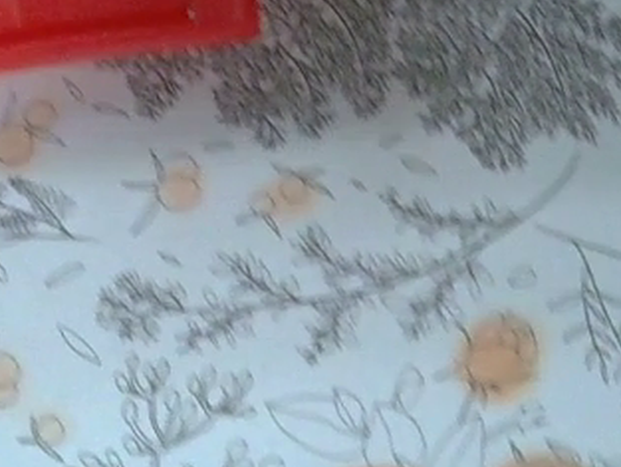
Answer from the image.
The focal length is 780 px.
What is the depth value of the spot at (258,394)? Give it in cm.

20.2 cm

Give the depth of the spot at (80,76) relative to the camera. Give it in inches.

8.1 in

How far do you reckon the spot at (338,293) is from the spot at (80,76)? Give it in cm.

9.1 cm

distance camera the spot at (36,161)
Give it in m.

0.205 m

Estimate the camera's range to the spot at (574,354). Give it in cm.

20.3 cm

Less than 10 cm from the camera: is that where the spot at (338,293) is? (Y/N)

N

